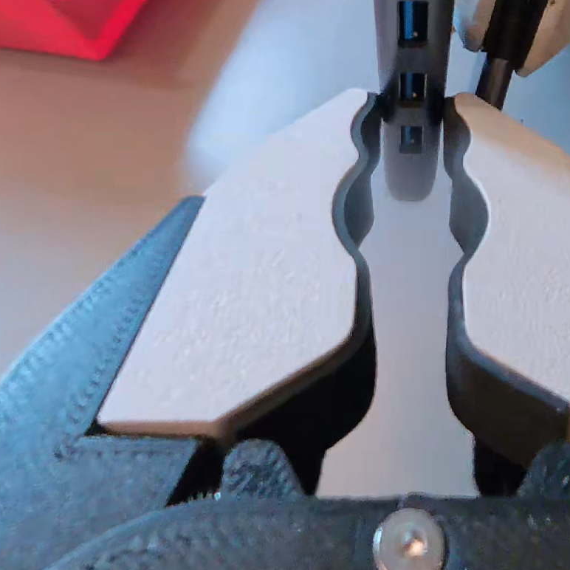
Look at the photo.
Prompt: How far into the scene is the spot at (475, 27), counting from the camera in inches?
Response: approximately 4.7 inches

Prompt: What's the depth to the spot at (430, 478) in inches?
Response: approximately 7.6 inches

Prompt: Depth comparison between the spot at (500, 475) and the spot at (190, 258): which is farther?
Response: the spot at (500, 475)

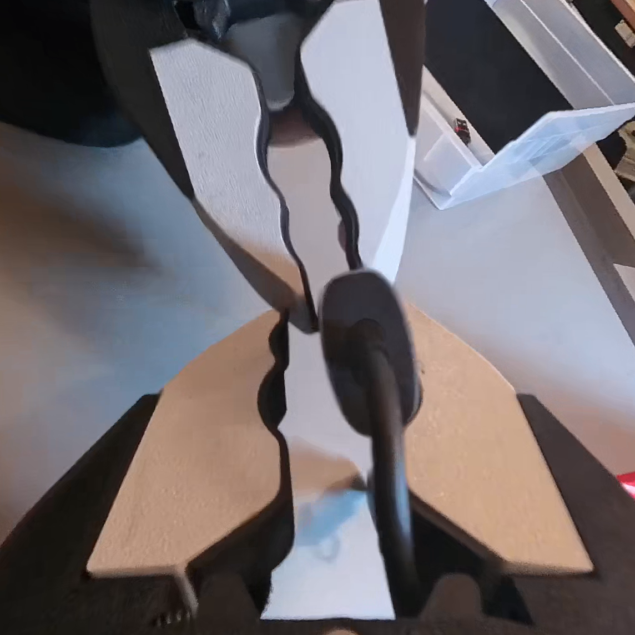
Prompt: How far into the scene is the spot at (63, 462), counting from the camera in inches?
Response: approximately 6.3 inches

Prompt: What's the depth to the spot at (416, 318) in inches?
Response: approximately 4.7 inches

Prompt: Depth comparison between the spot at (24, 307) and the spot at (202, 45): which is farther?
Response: the spot at (24, 307)

